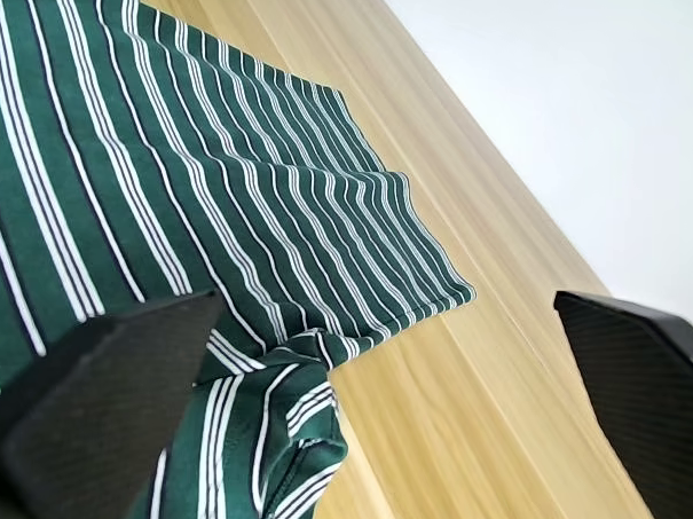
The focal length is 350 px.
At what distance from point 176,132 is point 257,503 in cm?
22.6

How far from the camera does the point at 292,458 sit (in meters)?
0.16

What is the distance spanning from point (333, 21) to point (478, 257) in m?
0.48

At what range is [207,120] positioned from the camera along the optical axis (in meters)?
0.27

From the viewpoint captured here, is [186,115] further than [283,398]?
Yes

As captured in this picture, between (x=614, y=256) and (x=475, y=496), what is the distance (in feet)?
1.88

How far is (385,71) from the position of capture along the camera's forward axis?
0.65 meters

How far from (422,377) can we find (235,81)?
0.971 feet

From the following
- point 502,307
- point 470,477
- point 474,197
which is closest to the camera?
point 470,477

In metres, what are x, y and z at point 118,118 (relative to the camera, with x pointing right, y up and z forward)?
(-0.138, 0.085, 0.219)

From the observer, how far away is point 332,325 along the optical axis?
223 mm

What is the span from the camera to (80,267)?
0.531 feet

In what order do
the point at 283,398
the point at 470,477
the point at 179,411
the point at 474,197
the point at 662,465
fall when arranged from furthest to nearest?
the point at 474,197, the point at 470,477, the point at 283,398, the point at 179,411, the point at 662,465

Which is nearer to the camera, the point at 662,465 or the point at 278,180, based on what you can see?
the point at 662,465

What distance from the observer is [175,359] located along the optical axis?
75 millimetres

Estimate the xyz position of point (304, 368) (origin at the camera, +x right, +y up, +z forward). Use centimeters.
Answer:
(-2.0, -5.2, 16.6)

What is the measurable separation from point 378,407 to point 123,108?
0.25 metres

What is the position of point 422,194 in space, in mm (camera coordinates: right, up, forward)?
(94, 80, 431)

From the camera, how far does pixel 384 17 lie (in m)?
0.79

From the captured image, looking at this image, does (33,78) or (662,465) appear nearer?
(662,465)

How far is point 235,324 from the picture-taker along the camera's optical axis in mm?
183

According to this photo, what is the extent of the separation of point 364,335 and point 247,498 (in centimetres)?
12.3

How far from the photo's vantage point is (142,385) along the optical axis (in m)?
0.07
